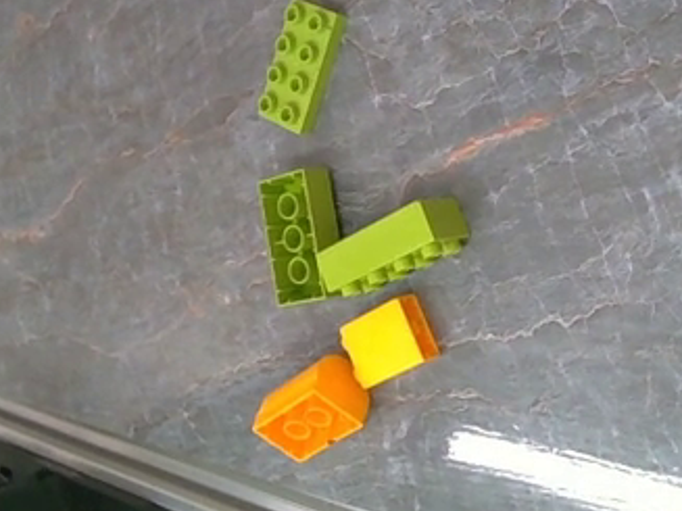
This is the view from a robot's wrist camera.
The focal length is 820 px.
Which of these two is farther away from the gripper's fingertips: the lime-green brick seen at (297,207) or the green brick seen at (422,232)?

lime-green brick

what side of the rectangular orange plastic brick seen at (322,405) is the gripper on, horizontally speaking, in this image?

right

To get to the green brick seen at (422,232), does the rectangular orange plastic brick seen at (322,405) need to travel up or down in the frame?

up

